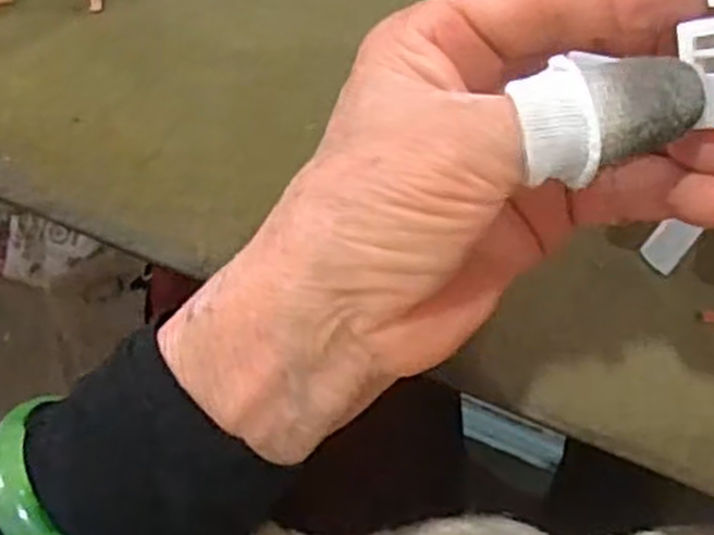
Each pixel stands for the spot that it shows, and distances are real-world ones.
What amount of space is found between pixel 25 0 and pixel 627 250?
0.216 m

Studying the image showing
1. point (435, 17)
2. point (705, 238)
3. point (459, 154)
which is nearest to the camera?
point (459, 154)

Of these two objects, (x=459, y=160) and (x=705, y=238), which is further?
(x=705, y=238)

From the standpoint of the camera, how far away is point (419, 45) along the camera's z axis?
21.4 centimetres

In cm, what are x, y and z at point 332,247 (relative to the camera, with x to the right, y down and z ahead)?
(-0.6, -0.5, 20.2)

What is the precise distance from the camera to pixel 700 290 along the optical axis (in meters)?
0.280

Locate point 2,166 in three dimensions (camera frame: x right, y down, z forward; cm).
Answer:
(-11.5, -3.3, 28.3)

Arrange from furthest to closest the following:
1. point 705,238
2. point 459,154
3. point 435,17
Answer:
1. point 705,238
2. point 435,17
3. point 459,154

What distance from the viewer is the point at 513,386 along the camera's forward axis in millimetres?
279

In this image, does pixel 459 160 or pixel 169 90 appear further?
pixel 169 90

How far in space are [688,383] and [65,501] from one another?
19.0 cm

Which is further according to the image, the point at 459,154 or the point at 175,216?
the point at 175,216

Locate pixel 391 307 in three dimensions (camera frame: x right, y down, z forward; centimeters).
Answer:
(0.8, 0.9, 20.7)

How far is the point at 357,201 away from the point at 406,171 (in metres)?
0.014

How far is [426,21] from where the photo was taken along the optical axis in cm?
21.5

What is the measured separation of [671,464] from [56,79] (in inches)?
9.26

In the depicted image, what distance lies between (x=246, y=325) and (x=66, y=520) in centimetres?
7.1

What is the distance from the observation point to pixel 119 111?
0.927 ft

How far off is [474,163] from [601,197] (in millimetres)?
55

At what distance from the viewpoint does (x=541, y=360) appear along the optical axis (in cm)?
28.0

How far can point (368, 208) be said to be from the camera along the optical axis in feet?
0.643

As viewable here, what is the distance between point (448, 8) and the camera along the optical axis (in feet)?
0.704

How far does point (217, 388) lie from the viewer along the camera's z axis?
22.3cm
